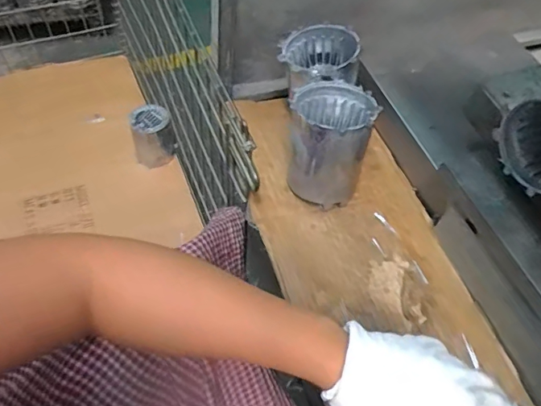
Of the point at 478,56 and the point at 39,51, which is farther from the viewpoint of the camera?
the point at 39,51

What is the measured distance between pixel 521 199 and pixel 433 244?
0.11m

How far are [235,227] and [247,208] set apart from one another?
32 millimetres

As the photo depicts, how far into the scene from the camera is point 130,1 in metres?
1.29

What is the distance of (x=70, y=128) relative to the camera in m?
1.17

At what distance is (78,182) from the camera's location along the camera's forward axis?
1010 mm

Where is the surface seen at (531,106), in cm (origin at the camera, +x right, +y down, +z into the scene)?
(25.0, -9.2, 45.2)

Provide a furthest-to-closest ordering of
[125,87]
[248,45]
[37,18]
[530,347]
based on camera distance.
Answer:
[37,18], [125,87], [248,45], [530,347]

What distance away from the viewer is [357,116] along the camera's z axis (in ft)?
1.79

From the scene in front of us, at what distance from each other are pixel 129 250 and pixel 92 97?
1.06 m

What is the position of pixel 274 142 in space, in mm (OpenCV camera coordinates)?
(5, -81, 612)

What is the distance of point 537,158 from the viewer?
483 millimetres

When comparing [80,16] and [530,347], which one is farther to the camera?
[80,16]

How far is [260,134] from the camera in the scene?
0.61 metres

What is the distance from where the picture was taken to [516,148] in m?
0.48

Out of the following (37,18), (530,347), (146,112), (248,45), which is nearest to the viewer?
(530,347)

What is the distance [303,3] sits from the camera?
2.009 feet

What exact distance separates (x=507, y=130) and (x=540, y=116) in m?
0.03

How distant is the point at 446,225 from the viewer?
536 mm

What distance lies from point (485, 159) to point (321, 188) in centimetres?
17.6

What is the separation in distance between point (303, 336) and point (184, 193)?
0.74m

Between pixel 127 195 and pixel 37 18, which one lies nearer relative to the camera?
pixel 127 195

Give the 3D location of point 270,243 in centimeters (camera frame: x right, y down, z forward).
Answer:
(-0.1, 4.7, 52.9)
